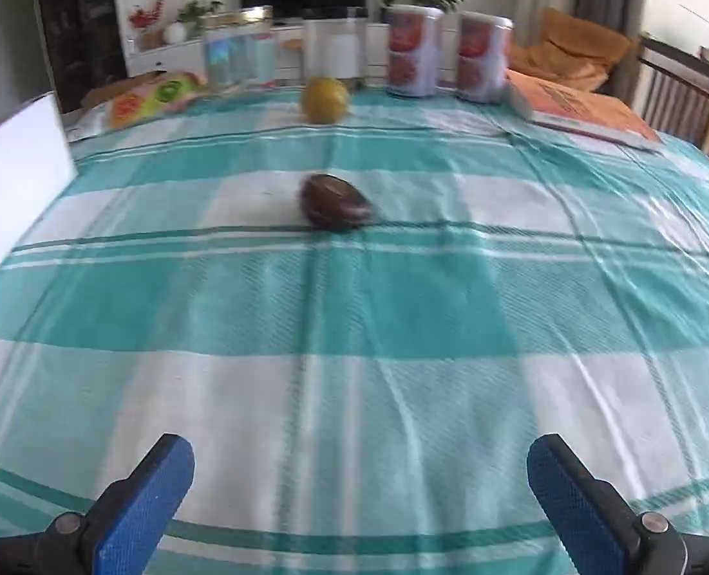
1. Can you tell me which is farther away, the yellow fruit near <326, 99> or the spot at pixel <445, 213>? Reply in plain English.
The yellow fruit near <326, 99> sits farther back.
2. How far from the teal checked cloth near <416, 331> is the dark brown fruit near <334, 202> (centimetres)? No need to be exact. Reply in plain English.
Approximately 9cm.
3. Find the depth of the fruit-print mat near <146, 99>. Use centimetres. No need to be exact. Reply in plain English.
42cm or so.
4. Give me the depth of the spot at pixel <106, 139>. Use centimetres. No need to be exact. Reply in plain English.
Approximately 40cm.
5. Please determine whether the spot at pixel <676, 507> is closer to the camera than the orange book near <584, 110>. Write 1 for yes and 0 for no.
1
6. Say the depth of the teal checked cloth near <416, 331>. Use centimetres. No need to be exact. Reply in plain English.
Looks like 18cm.
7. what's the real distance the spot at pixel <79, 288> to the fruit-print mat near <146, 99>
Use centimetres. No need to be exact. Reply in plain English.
My estimate is 34cm.
